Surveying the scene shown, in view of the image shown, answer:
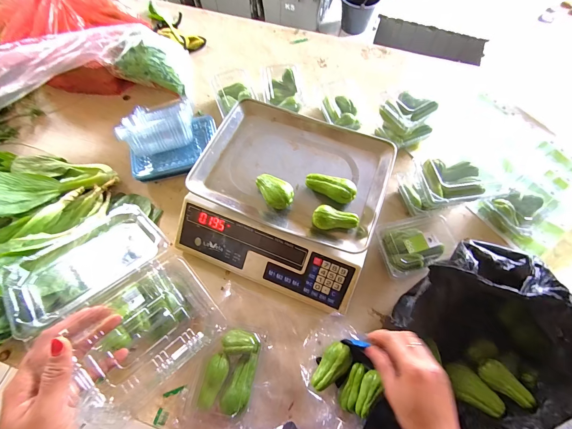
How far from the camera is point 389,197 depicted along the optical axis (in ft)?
1.97

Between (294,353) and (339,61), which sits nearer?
(294,353)

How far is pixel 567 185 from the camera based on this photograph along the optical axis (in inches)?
22.85

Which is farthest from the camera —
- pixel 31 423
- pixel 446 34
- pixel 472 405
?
pixel 446 34

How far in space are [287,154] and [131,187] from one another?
14.34 inches

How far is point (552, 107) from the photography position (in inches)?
60.36

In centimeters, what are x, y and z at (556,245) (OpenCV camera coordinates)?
(54.1, 6.1, 54.9)

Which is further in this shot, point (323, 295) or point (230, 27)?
point (230, 27)

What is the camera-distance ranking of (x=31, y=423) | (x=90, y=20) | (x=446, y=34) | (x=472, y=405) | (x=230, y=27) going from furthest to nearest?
(x=446, y=34), (x=230, y=27), (x=90, y=20), (x=472, y=405), (x=31, y=423)

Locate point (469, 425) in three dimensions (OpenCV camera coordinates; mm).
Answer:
(248, 286, 372)

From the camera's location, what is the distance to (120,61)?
63.9cm

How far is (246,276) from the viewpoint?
510mm

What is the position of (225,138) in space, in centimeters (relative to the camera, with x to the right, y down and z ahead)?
(-11.8, -14.8, 53.4)

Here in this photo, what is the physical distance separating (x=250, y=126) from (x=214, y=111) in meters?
0.23

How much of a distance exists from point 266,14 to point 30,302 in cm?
217.7

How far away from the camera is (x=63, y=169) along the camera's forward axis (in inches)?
22.31

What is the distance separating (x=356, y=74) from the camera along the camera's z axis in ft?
2.44

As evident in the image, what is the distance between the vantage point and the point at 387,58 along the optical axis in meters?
0.77

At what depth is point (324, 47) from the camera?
31.73 inches

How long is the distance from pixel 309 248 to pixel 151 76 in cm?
57.0

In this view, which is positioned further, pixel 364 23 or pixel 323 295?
pixel 364 23

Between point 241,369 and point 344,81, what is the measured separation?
66.8cm

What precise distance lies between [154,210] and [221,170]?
0.19 m
